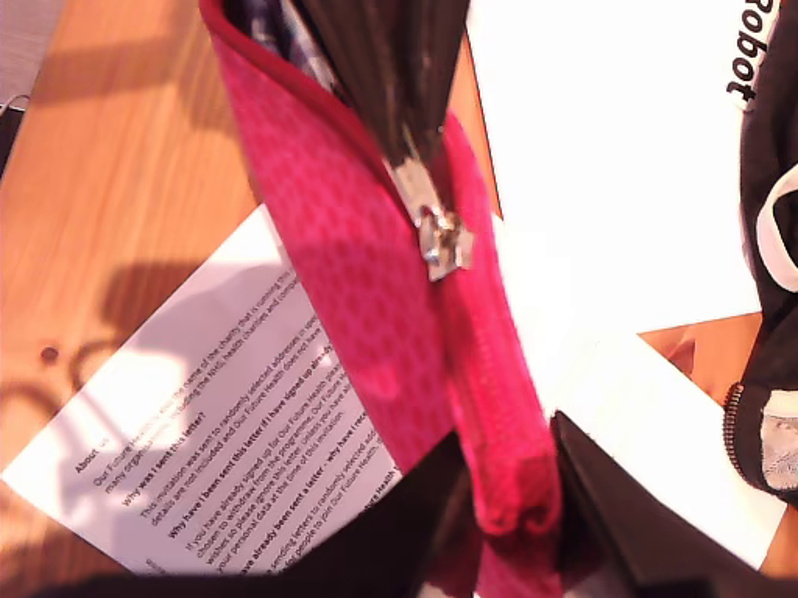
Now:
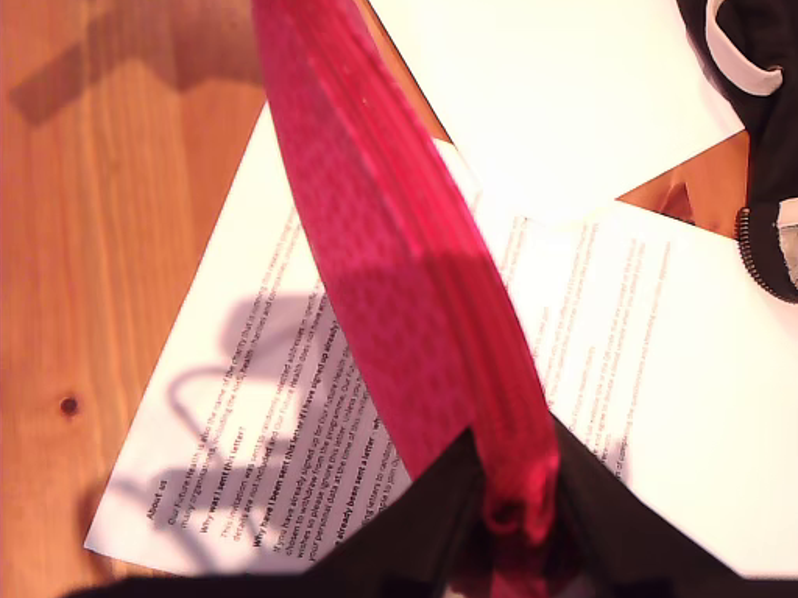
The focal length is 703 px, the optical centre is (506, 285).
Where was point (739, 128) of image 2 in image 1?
[757, 309]
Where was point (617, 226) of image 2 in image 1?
[625, 360]
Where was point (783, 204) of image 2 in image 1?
[774, 394]
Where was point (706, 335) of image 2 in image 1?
[669, 491]
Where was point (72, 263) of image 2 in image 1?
[108, 213]
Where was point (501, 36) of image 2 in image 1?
[580, 148]
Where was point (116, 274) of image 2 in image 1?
[146, 239]
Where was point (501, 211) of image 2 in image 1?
[526, 308]
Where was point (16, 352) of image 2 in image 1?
[17, 281]
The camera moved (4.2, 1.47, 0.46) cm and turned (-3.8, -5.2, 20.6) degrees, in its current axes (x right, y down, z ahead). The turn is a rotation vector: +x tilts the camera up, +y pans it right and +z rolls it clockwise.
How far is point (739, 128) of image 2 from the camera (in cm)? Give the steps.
Match in image 1: (757, 309)
Lens distortion: small
Corrected for the turn = (757, 309) rotated by (3.8, 5.2, -20.6) degrees = (815, 158)
Parallax in x = 815 - 739 = 76 px
Pixels from centre = 815 - 506 = 309 px
Depth = (focal length * move right - pixels from centre * move ahead) / parallax = (703 * 4.2 - 309 * 0.46) / 76 = (2952.6 - 142.14) / 76 = 2810.46 / 76 = 37.0 cm
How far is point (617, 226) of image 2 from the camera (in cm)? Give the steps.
Match in image 1: (625, 360)
Lens distortion: small
Corrected for the turn = (625, 360) rotated by (3.8, 5.2, -20.6) degrees = (701, 256)
Parallax in x = 701 - 617 = 84 px
Pixels from centre = 701 - 506 = 195 px
Depth = (focal length * move right - pixels from centre * move ahead) / parallax = (703 * 4.2 - 195 * 0.46) / 84 = (2952.6 - 89.7) / 84 = 2862.9 / 84 = 34.1 cm
